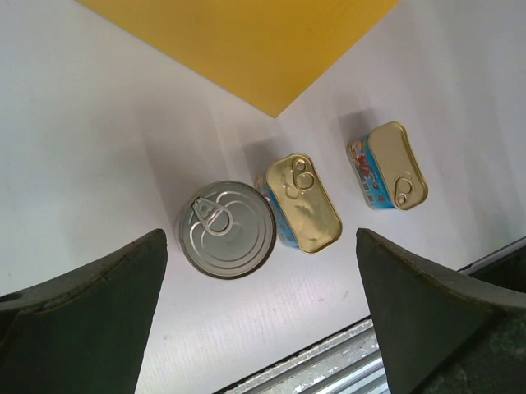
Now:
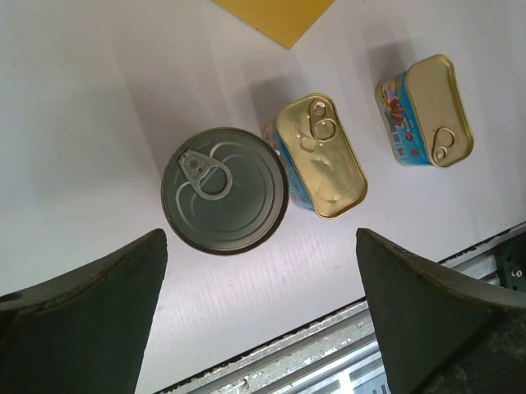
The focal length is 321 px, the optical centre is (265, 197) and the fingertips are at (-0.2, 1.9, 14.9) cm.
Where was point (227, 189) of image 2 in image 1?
[229, 228]
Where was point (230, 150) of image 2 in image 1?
[231, 198]
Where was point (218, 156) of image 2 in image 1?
[222, 202]
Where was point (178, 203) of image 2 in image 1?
[191, 237]
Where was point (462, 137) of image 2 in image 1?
[418, 185]
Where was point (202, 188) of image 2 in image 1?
[210, 226]
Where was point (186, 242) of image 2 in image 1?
[196, 268]
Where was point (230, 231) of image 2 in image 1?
[230, 260]
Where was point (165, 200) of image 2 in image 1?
[181, 235]
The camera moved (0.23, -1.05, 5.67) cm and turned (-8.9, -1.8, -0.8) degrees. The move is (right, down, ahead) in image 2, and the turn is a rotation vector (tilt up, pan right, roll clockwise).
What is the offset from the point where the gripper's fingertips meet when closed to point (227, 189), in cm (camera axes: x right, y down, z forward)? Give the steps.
Match in image 1: (229, 228)
Lens distortion: small
Corrected for the turn = (229, 228) rotated by (8.9, 1.8, 0.8) degrees = (239, 178)
Shift in x = 239 − 227 = 12 px
Pixels from centre = 239 − 265 = -26 px
Depth = (focal length × move right − pixels from centre × move ahead) / shift = (321 × 0.23 − (-26) × 5.67) / 12 = (73.83 − (-147.42)) / 12 = 221.25 / 12 = 18.4 cm
Right of the camera = (x − centre x) × depth / focal length = (227 − 265) × 18.4 / 321 = -2.2 cm
Down from the camera = (y − centre y) × depth / focal length = (189 − 197) × 18.4 / 321 = -0.5 cm
From the fingertips = (right, down, depth) − fingertips = (-2.2, -0.5, 18.4) − (-0.2, 1.9, 14.9) = (-2.0, -2.4, 3.5) cm
Between the fingers? no
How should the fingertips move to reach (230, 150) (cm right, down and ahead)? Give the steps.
Match in image 1: (231, 198)
Lens distortion: small
Corrected for the turn = (231, 198) rotated by (8.9, 1.8, 0.8) degrees = (241, 147)
Shift in x = 241 − 230 = 11 px
Pixels from centre = 241 − 265 = -24 px
Depth = (focal length × move right − pixels from centre × move ahead) / shift = (321 × 0.23 − (-24) × 5.67) / 11 = (73.83 − (-136.08)) / 11 = 209.91 / 11 = 19.1 cm
Right of the camera = (x − centre x) × depth / focal length = (230 − 265) × 19.1 / 321 = -2.1 cm
Down from the camera = (y − centre y) × depth / focal length = (150 − 197) × 19.1 / 321 = -2.8 cm
From the fingertips = (right, down, depth) − fingertips = (-2.1, -2.8, 19.1) − (-0.2, 1.9, 14.9) = (-1.9, -4.7, 4.2) cm
Between the fingers? no
